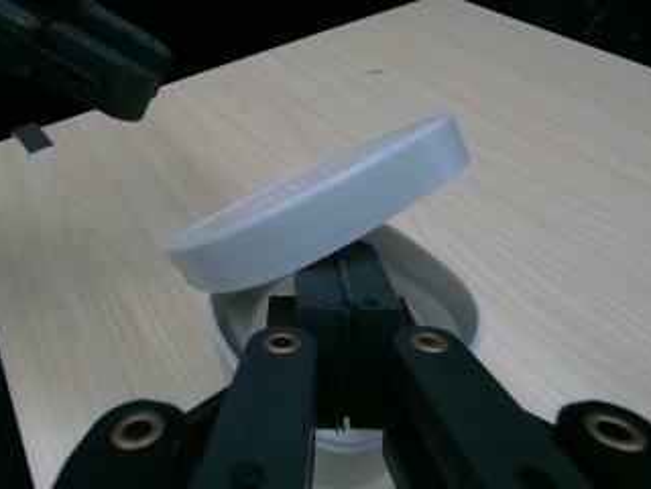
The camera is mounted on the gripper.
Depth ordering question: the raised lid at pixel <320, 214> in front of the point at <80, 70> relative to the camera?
Yes

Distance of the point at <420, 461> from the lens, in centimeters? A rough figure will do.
~7 cm

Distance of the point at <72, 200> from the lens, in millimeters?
~314 mm

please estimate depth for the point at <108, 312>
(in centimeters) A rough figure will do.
~25 cm

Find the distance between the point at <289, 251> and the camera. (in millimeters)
~91 mm

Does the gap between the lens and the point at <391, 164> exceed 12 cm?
No

